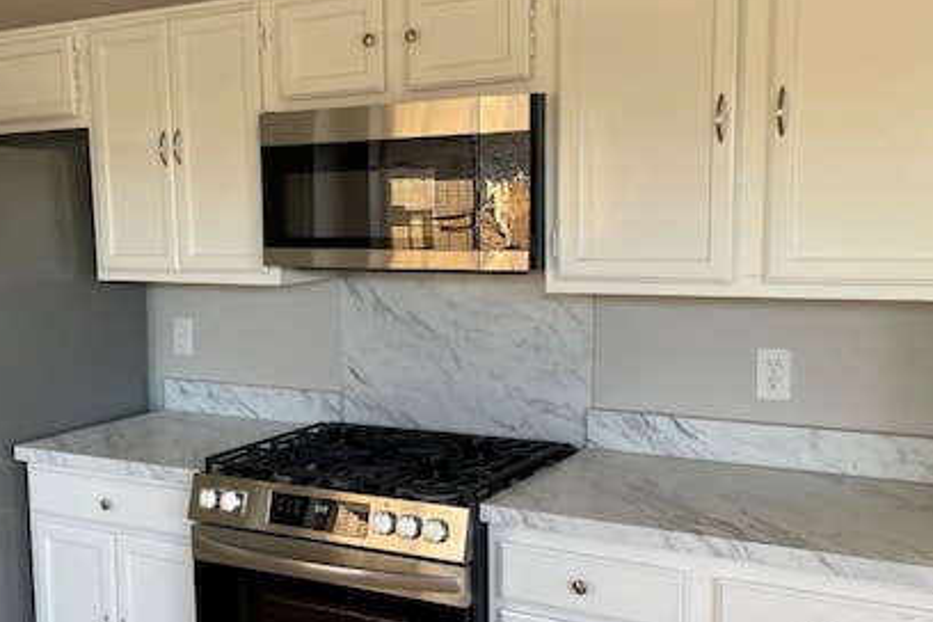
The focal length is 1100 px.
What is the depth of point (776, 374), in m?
2.676
